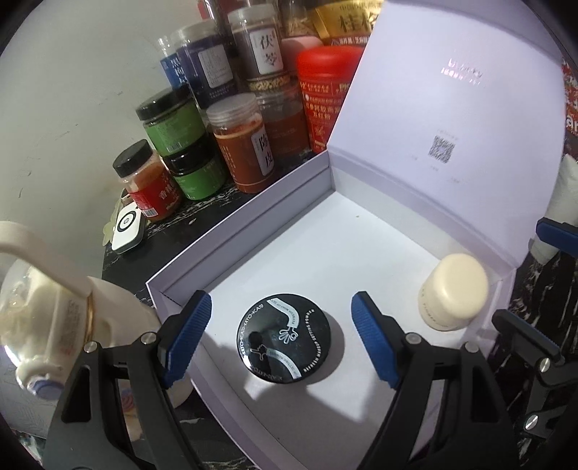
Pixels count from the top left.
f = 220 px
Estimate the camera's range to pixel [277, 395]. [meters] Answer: 0.140m
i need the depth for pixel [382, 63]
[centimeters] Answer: 15.9cm
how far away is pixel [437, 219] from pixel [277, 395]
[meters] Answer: 0.196m
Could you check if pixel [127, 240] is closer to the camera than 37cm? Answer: Yes
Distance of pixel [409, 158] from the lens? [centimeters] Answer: 16.2cm
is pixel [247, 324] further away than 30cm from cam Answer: No
